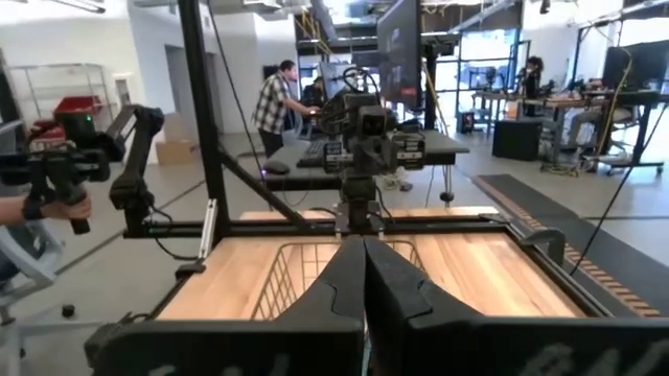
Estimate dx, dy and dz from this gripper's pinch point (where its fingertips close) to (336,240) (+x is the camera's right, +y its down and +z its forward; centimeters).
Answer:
(0.1, 10.8, 74.5)

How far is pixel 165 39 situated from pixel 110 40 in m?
0.907

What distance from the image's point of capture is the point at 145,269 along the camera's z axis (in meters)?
2.413

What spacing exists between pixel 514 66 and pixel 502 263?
19.374ft

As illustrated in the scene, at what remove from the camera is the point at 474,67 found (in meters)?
5.634

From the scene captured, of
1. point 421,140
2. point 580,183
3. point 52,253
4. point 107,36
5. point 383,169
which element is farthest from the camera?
point 107,36

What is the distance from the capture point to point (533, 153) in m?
4.963

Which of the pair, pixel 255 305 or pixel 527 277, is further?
pixel 527 277

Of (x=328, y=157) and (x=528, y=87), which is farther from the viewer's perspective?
(x=528, y=87)

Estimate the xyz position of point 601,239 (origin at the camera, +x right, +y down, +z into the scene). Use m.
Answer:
(2.071, 0.377, 2.575)

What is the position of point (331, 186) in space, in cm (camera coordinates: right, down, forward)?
(0.2, -1.4, 121.0)

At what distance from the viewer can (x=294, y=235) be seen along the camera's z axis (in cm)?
89.0

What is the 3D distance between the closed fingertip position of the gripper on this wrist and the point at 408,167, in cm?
53.9

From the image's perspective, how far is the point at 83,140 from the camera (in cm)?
73.9

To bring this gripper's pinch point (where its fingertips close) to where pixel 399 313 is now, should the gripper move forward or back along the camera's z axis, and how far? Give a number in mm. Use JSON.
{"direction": "back", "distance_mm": 41}

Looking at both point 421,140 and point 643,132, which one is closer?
point 421,140

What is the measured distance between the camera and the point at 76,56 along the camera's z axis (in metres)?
5.021

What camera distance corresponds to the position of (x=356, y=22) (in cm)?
556.5

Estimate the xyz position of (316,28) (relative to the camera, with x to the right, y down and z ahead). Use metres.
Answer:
(-0.242, -2.605, 5.442)

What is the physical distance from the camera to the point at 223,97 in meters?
6.194

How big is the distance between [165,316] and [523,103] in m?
5.869

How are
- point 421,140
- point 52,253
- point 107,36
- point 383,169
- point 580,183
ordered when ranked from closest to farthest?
point 383,169 < point 421,140 < point 52,253 < point 580,183 < point 107,36

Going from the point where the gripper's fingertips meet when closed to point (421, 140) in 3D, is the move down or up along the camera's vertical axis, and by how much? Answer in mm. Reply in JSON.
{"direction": "up", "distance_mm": 109}

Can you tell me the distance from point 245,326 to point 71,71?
6.629 m

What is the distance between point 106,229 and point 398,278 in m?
3.766

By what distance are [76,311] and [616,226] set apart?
13.080 ft

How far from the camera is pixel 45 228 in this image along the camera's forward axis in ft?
5.120
